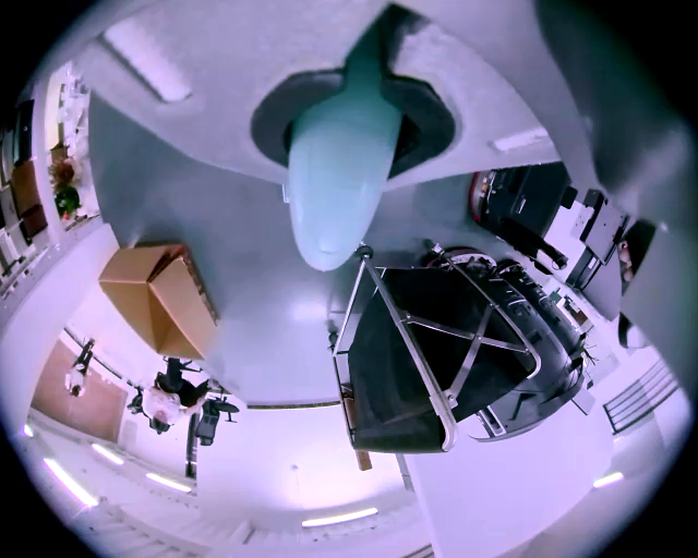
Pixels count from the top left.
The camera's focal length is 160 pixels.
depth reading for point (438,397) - 25.0 cm
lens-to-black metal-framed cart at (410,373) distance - 36.2 cm
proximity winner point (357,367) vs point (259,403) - point (357,367)
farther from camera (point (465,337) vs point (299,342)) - point (299,342)
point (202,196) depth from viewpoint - 50.2 cm
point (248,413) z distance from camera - 241.7 cm
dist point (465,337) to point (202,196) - 105.8 cm
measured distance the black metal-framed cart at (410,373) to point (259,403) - 366.3 cm
